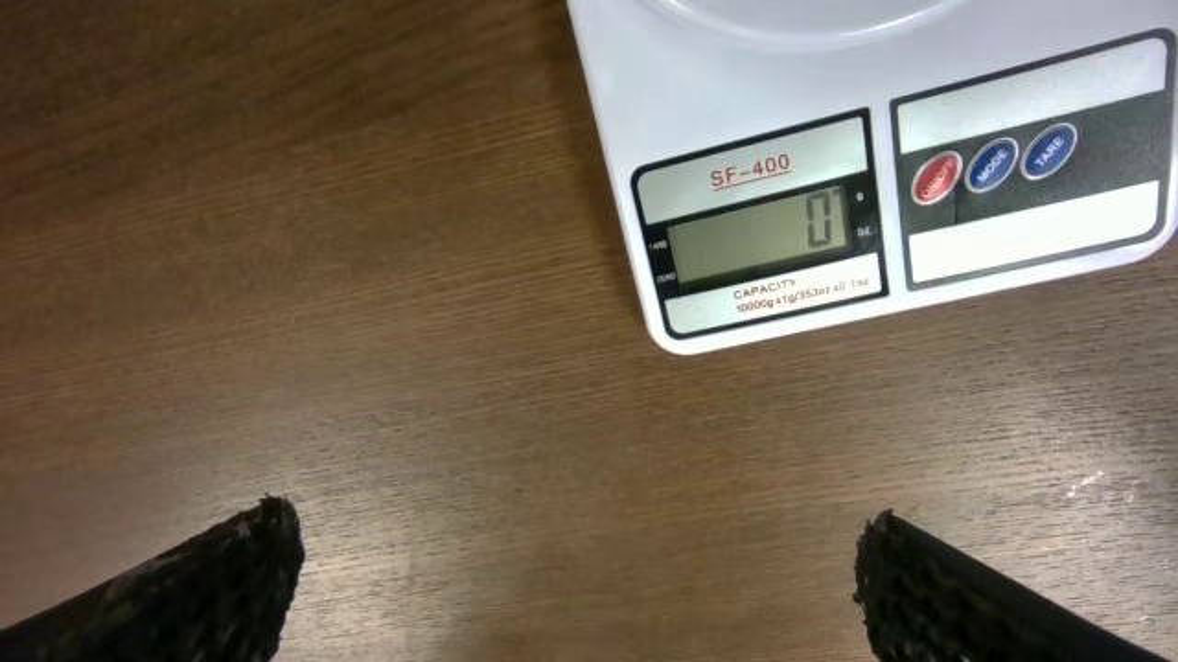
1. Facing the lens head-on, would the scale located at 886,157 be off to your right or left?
Left
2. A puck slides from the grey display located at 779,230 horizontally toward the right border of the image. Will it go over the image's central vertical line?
No
